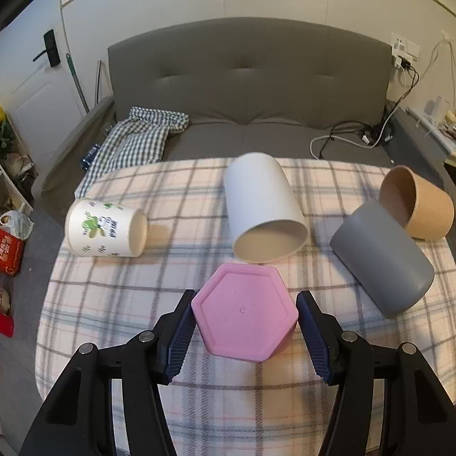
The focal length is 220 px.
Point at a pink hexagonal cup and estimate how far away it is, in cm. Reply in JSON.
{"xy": [245, 312], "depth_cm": 9.5}
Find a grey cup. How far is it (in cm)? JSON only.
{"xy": [381, 259], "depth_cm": 16.3}
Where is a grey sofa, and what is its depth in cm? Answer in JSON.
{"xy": [248, 91], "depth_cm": 67.2}
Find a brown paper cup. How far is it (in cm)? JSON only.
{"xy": [416, 206], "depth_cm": 17.7}
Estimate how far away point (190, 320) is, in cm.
9.7
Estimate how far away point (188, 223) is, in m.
0.251
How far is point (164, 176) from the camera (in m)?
0.299
